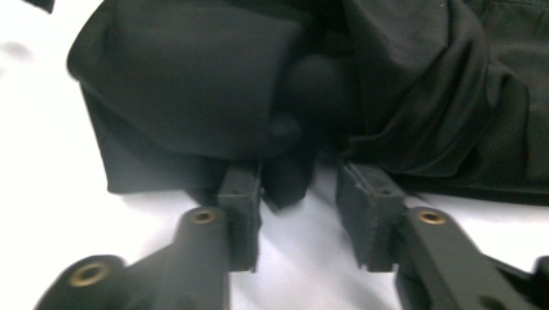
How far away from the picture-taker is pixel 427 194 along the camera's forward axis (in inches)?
4.98

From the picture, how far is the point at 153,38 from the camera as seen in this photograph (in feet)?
0.25

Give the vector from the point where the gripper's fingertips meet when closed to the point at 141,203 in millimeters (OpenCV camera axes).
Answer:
(-72, 17, 21)

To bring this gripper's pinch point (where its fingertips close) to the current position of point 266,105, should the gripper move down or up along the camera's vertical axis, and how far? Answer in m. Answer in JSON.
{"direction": "up", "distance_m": 0.020}

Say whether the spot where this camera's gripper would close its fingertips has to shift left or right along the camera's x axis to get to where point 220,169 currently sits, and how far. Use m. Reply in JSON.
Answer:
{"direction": "left", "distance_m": 0.031}

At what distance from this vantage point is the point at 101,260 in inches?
2.39

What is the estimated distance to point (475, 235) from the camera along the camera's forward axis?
12.1 cm

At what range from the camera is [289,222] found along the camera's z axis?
0.394 feet

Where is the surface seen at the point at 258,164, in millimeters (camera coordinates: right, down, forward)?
(-5, 3, 92)

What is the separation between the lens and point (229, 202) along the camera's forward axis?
0.241ft

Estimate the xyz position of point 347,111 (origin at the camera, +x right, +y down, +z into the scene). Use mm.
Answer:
(23, -13, 87)

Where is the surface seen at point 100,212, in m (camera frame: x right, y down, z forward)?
(-0.088, 0.029, 0.141)

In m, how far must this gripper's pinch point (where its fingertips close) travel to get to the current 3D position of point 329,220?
0.03

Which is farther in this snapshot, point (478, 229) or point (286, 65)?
point (478, 229)

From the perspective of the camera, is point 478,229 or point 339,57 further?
point 478,229

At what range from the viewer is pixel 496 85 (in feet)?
0.29

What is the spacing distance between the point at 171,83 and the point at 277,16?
36 mm

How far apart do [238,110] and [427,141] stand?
6.0 cm

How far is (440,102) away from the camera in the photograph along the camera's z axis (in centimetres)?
8.2

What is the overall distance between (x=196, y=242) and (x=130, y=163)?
0.216ft

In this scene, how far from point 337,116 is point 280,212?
0.174 feet

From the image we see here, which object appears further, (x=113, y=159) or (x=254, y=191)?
(x=113, y=159)

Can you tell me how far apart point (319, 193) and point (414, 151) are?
0.164 ft

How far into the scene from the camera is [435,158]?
9.3 centimetres

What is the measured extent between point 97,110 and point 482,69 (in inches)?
4.89
